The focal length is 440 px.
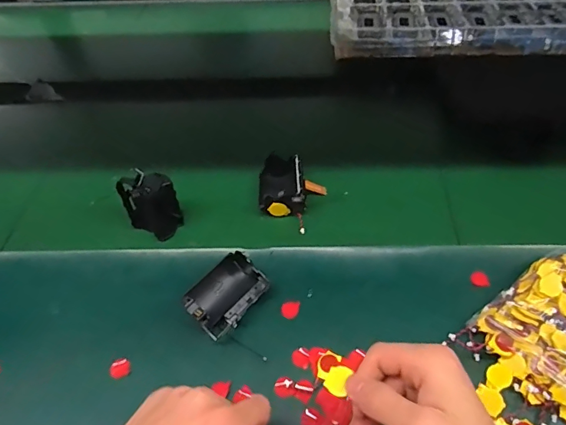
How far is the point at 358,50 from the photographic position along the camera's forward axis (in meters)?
0.67

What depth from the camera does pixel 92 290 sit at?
1.456ft

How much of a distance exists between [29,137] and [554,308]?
0.71 meters

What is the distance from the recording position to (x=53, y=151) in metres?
0.68

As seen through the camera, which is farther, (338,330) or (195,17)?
(195,17)

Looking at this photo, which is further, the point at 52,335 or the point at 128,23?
the point at 128,23

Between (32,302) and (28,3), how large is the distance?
785mm

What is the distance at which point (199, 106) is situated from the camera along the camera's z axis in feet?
2.26

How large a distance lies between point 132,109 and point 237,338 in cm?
42.6

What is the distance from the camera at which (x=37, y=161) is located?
2.217 feet

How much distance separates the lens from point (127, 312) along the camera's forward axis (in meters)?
0.43

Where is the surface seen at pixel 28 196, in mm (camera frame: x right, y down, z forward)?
(-307, -20, 564)

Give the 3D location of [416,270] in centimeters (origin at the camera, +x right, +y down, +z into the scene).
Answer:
(13.2, 5.7, 42.5)

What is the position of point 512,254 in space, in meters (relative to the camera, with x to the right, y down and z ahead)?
(0.225, 0.042, 0.415)

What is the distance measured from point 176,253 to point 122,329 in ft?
0.27

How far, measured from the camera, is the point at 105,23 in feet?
3.18

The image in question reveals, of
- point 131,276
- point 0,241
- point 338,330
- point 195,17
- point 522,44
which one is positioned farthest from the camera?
point 195,17

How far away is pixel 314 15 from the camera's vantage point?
892 mm

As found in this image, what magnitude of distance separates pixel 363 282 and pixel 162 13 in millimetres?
790

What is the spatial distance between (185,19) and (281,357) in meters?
0.80

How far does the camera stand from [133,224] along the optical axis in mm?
504

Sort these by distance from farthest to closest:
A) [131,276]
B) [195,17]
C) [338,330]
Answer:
[195,17] → [131,276] → [338,330]

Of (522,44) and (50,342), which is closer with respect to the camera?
(50,342)
